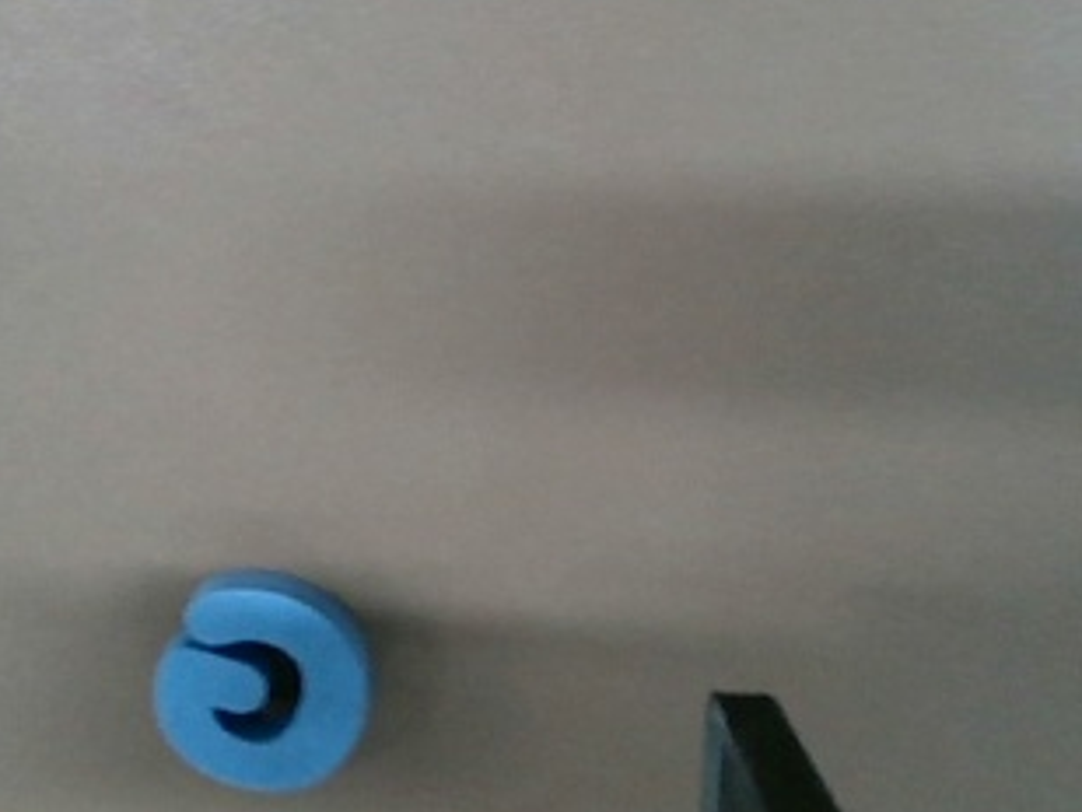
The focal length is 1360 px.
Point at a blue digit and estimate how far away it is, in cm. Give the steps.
Position in the image: (267, 680)
Edge pixels: (175, 638), (363, 732)
Apparent size = √((363 - 175)² + (732 - 638)²) = 210 px
Actual size ≈ 3.1 cm
Depth = focal length · actual size / apparent size = 1360 · 3.1 / 210 = 20.1 cm
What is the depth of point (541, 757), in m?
0.207
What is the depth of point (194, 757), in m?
0.204
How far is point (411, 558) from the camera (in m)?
0.206
